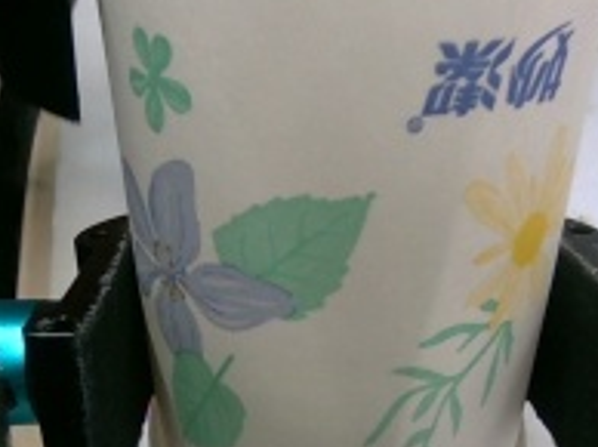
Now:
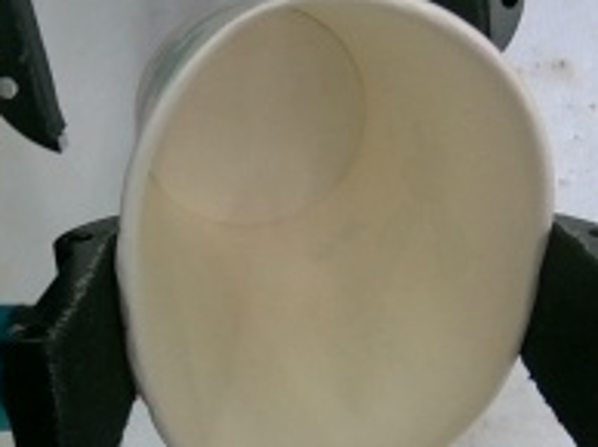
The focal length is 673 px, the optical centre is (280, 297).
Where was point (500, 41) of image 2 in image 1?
moved
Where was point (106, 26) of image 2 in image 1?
hidden
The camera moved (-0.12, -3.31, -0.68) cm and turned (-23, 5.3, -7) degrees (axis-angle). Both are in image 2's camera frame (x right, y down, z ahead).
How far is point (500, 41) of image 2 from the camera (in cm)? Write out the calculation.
Match in image 1: it moved, so can't triangulate
Estimated depth ≈ 12.0 cm
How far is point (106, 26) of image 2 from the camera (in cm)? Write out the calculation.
Match in image 1: hidden, so can't triangulate
Estimated depth ≈ 24.1 cm
